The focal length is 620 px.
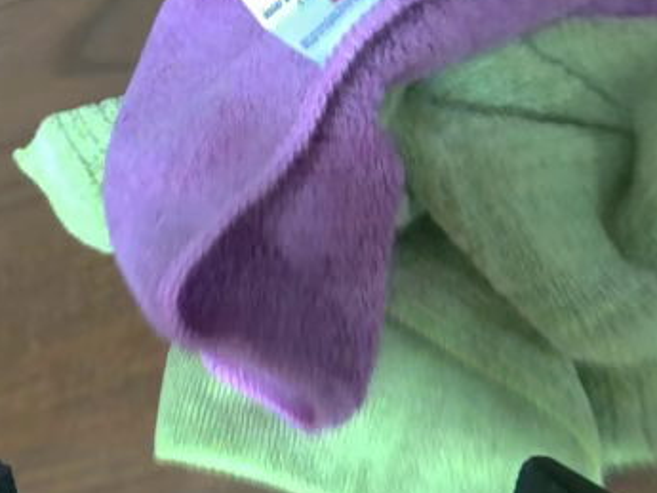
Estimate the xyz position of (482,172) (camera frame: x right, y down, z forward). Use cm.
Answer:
(4.0, -1.9, 16.9)

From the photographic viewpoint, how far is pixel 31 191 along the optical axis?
24.4 centimetres

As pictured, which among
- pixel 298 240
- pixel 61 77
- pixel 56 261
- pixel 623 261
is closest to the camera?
pixel 298 240

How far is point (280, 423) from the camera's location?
0.179 metres

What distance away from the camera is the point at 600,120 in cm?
17.8

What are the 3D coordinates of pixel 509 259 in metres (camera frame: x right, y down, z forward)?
(0.046, 0.004, 0.166)

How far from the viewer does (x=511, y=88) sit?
0.574 feet

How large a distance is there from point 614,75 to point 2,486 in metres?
0.174

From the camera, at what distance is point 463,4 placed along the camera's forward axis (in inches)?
6.24

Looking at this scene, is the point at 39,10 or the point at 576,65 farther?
the point at 39,10

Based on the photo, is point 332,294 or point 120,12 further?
point 120,12

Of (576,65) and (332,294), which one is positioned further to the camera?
(576,65)

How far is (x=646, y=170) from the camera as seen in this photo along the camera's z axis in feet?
0.555

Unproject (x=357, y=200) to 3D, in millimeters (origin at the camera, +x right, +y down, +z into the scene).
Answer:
(6, -11, 149)

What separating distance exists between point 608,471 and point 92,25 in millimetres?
258

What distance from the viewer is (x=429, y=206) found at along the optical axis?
6.78 inches

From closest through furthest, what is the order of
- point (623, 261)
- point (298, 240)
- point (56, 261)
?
point (298, 240) → point (623, 261) → point (56, 261)

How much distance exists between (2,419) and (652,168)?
22.3 cm

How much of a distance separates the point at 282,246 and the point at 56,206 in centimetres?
12.7

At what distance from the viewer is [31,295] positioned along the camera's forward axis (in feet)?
0.747

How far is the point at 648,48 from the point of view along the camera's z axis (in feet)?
0.574

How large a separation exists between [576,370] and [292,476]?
0.272 feet

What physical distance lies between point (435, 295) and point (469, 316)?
1.1 cm
